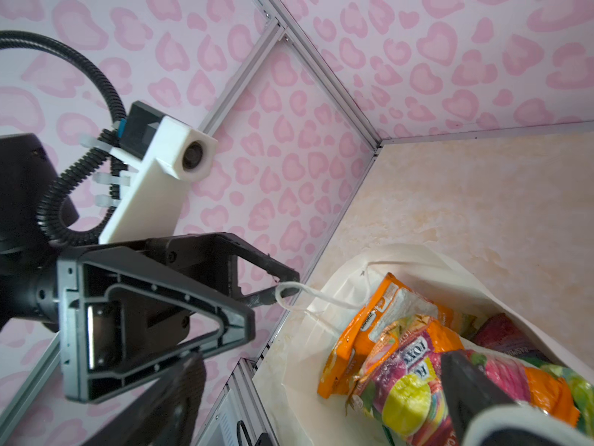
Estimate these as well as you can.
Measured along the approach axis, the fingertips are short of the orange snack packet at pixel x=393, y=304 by 11.9 centimeters.
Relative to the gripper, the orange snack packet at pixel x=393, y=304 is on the right.
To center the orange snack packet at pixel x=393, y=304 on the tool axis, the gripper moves 7.2 centimeters right and 8.4 centimeters down.
